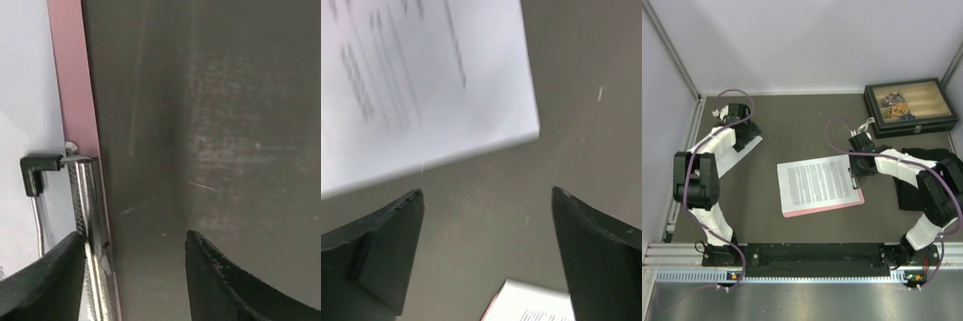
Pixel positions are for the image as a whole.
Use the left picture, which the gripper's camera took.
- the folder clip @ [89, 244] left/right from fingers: 2 centimetres left.
